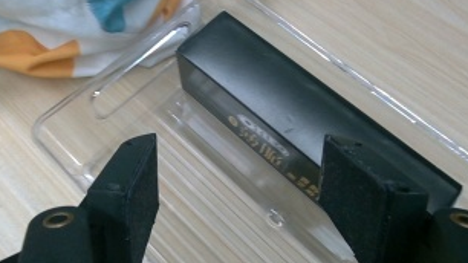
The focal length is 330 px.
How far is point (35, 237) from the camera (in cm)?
6.2
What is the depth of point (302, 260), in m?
0.225
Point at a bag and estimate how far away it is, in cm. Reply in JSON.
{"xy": [43, 14], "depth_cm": 20.5}
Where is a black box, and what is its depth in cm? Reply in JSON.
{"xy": [279, 109], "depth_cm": 20.4}
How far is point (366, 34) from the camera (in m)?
0.304
